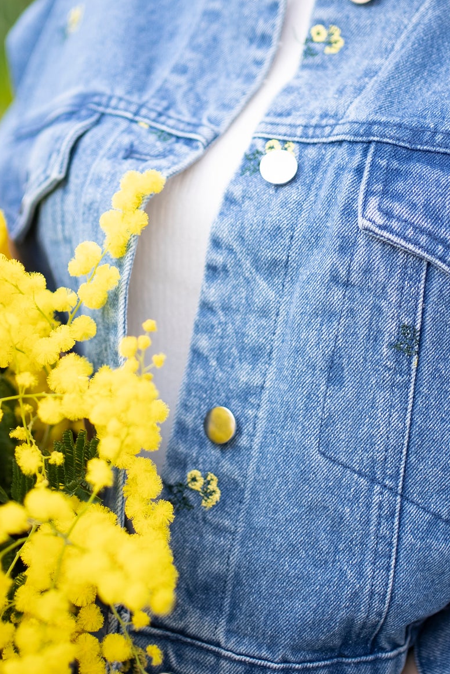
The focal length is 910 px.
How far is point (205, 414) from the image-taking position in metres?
0.74

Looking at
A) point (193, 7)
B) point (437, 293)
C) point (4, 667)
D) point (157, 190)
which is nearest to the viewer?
point (4, 667)

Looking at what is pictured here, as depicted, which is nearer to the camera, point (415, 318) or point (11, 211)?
point (415, 318)

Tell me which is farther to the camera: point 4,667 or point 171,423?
point 171,423

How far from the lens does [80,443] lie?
1.88 ft

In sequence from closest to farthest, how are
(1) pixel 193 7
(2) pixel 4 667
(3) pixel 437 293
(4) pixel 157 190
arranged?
(2) pixel 4 667 < (4) pixel 157 190 < (3) pixel 437 293 < (1) pixel 193 7

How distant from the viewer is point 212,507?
2.41 feet

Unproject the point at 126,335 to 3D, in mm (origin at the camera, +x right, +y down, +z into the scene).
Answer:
(-85, -2, 780)

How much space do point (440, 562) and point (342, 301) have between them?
0.69 ft

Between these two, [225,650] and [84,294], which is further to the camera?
[225,650]

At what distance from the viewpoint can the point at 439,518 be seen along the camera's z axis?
705 mm

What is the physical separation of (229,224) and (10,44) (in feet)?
1.57

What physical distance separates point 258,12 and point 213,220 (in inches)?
8.7

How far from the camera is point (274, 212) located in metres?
0.71

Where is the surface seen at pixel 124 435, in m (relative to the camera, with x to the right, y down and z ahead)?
(-0.06, 0.05, 0.50)

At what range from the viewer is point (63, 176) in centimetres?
81

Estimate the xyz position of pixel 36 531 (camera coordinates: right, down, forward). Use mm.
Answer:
(-103, 105, 498)

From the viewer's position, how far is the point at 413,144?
69cm

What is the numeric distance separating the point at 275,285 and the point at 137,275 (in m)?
0.14

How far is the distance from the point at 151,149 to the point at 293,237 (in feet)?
0.53

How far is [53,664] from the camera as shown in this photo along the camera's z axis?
0.47m

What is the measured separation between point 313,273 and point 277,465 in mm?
150

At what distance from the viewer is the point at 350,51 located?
2.50 ft
